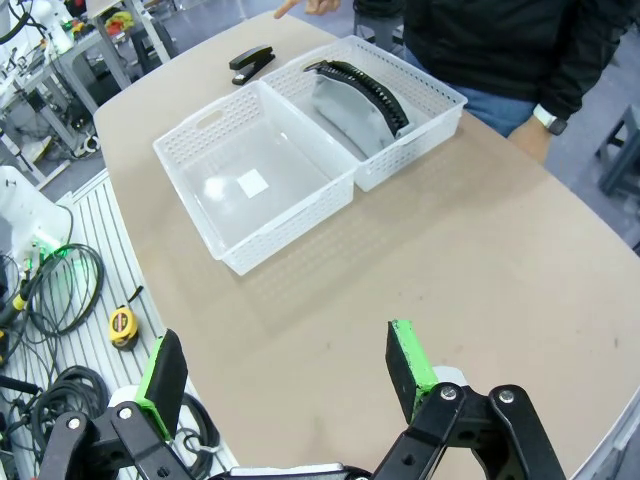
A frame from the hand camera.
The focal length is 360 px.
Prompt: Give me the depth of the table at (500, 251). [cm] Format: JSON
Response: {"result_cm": 43.3}

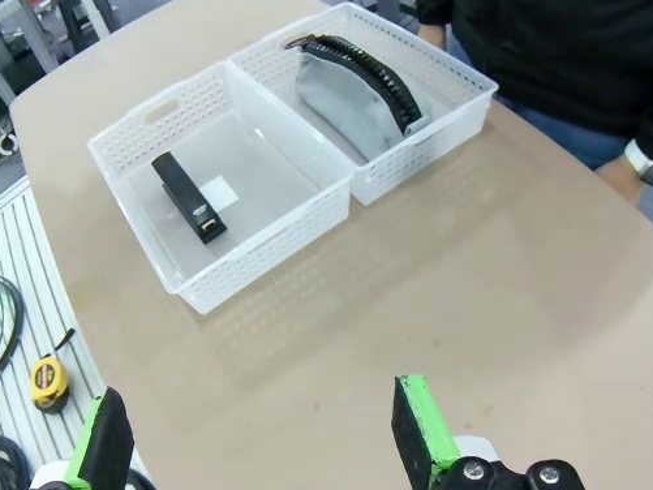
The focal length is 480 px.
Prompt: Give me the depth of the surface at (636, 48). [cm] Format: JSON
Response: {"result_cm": 41.6}

